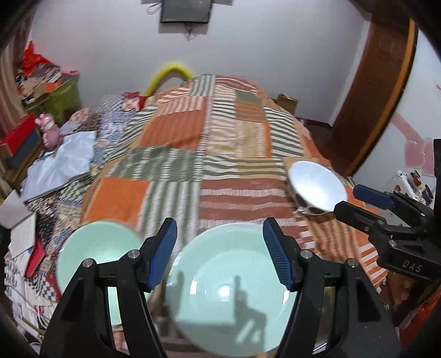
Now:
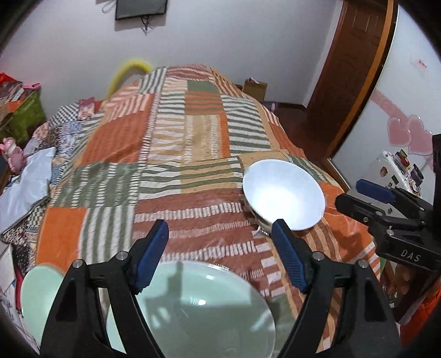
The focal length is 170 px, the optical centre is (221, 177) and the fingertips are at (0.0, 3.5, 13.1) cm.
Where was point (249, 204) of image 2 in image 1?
[293, 190]
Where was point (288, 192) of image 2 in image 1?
[319, 189]
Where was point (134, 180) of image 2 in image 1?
[197, 164]
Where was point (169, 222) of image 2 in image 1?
[230, 198]
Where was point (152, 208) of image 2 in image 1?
[216, 186]
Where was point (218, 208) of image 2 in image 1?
[267, 192]
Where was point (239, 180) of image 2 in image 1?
[283, 174]
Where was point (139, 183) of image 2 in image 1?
[203, 166]
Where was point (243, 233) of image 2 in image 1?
[287, 211]
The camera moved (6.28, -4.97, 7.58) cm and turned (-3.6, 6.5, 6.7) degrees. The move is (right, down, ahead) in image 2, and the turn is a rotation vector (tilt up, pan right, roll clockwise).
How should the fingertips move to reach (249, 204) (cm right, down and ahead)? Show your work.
In image 1: (293, 190)
Lens distortion: small
Without the rotation = (293, 190) rotated by (3.6, -6.5, -6.7) degrees = (272, 172)
Disparity in y = 172 - 204 = -32 px
Pixels from centre = 172 - 177 = -5 px
Depth = (focal length · move down - pixels from centre · move ahead) / disparity = (170 · (-4.97) - (-5) · 7.58) / (-32) = (-844.9 - (-37.9)) / (-32) = -807 / (-32) = 25.2 cm
Right of the camera = (x - centre x) · depth / focal length = (249 - 221) · 25.2 / 170 = 4.2 cm
Down from the camera = (y - centre y) · depth / focal length = (204 - 177) · 25.2 / 170 = 4.0 cm
Offset = (right, down, depth) - fingertips = (4.2, 4.0, 25.2) - (0.0, 3.5, 13.1) = (4.2, 0.5, 12.1) cm
Between the fingers? no
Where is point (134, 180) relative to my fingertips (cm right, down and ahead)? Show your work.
In image 1: (197, 164)
Lens distortion: too large to triangulate
Depth ≈ 28.6 cm
Right of the camera ≈ -16.1 cm
Down from the camera ≈ 0.5 cm
Offset = (right, down, depth) - fingertips = (-16.1, 0.5, 28.6) - (0.0, 3.5, 13.1) = (-16.1, -3.0, 15.5) cm
Between the fingers? no
